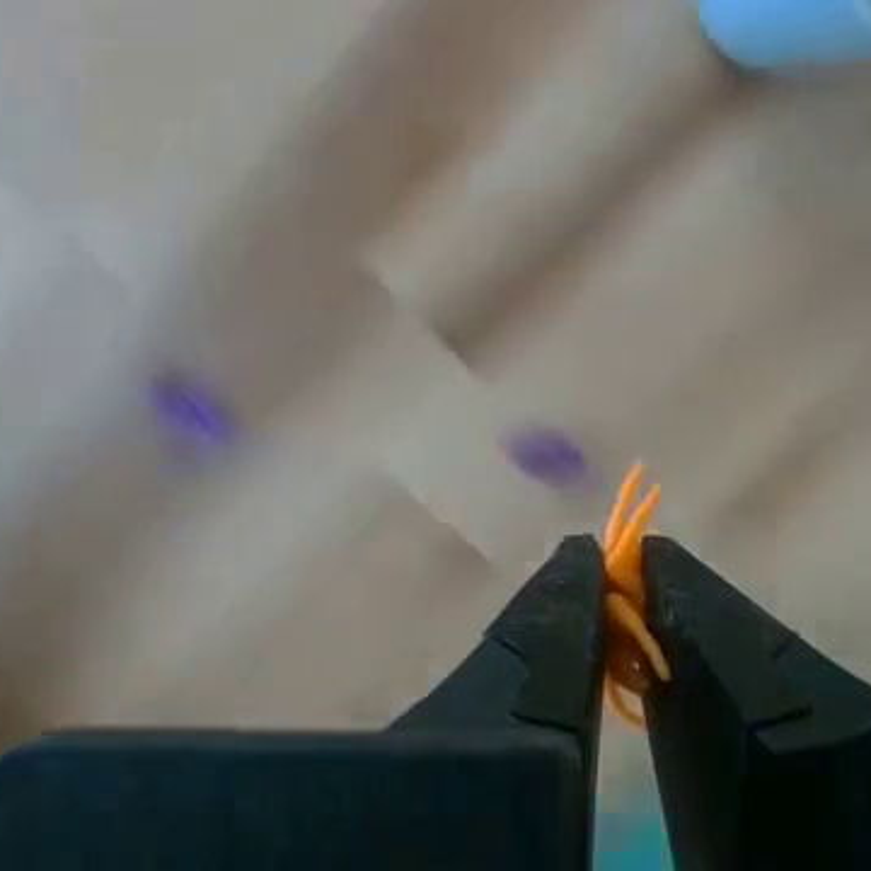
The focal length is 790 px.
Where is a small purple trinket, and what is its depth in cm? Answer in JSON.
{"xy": [540, 448], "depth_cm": 24.2}
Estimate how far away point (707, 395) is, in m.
0.25
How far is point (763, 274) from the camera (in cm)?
23.8
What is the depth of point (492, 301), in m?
0.23
